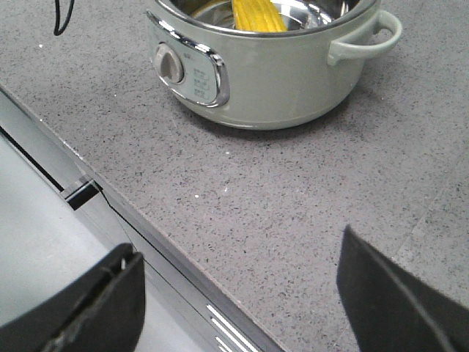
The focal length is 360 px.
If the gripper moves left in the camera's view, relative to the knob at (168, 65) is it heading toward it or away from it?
toward it
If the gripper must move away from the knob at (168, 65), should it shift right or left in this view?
right
